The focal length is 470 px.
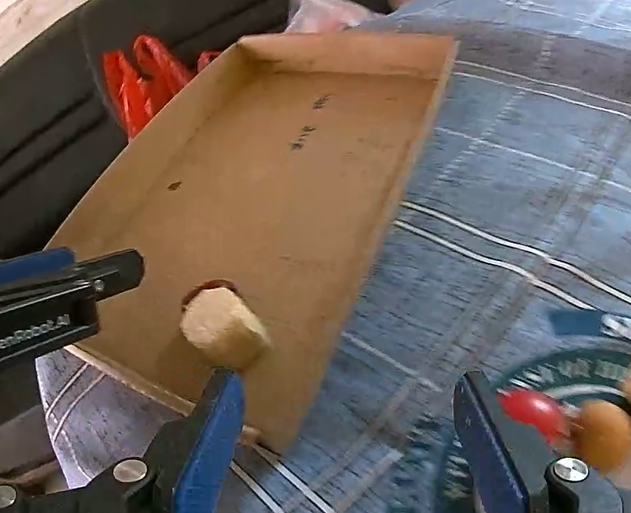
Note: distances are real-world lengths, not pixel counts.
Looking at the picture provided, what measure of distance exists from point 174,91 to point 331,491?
1002 mm

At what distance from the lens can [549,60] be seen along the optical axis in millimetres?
307

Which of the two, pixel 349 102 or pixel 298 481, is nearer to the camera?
pixel 298 481

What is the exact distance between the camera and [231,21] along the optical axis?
1.04 meters

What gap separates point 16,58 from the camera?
1.01 metres

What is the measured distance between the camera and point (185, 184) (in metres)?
0.33

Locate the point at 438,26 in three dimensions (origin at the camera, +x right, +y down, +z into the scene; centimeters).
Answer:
(10.9, -21.0, 37.9)

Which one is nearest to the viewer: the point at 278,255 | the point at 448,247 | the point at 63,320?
the point at 63,320

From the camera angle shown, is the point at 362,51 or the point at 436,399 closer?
the point at 436,399

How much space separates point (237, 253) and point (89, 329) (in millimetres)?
134

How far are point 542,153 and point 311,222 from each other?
5.84 inches

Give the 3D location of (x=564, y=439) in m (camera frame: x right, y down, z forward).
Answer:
(0.087, 0.065, 0.139)

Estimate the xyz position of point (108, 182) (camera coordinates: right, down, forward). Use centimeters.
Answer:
(-15.0, -5.3, 31.2)

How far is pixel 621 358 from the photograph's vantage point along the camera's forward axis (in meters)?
0.17

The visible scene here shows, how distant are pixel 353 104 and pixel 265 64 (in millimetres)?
116

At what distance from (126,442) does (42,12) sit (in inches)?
53.27

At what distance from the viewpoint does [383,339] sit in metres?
0.22

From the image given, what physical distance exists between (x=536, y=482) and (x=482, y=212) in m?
0.20

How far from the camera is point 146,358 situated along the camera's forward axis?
0.807 feet

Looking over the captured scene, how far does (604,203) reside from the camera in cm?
21.9

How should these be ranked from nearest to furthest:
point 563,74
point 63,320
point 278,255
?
point 63,320, point 278,255, point 563,74

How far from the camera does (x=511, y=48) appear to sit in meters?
0.33

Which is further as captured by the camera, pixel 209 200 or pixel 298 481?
pixel 209 200
